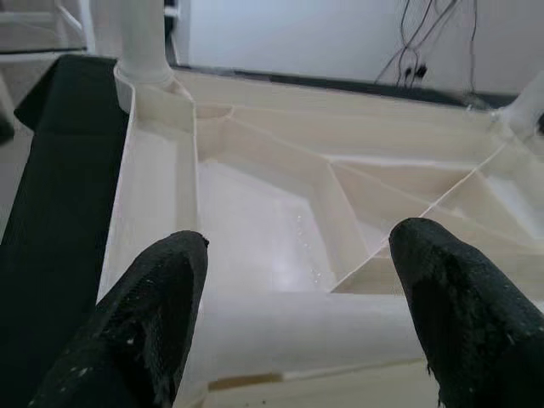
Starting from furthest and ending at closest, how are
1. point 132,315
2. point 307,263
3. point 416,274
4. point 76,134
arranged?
point 76,134 → point 307,263 → point 416,274 → point 132,315

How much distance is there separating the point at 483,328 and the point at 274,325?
3.37 inches

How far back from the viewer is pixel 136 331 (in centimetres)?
6.0

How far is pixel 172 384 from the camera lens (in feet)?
0.241

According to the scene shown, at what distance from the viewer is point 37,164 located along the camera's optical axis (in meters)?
0.265

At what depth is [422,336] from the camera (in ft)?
0.264

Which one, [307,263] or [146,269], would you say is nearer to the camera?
[146,269]

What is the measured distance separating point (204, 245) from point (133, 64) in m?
0.284

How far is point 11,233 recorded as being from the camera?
0.723 feet

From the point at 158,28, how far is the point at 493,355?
349 mm

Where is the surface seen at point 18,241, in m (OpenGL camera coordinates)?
(-0.162, -0.026, -0.218)

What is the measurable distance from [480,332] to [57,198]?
26.8cm

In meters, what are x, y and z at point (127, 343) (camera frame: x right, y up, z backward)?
(-0.025, -0.024, -0.058)

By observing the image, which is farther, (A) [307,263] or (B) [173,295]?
(A) [307,263]

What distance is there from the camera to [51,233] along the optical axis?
0.743 feet

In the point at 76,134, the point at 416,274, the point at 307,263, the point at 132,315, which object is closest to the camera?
the point at 132,315

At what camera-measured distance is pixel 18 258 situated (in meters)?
0.210

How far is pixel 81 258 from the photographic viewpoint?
0.219 metres

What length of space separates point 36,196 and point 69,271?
0.232ft

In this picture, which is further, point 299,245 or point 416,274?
point 299,245

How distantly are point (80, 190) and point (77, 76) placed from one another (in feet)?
0.562

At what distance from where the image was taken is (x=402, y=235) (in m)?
0.096

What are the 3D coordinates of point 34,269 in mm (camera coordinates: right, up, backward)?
(-145, -41, -208)
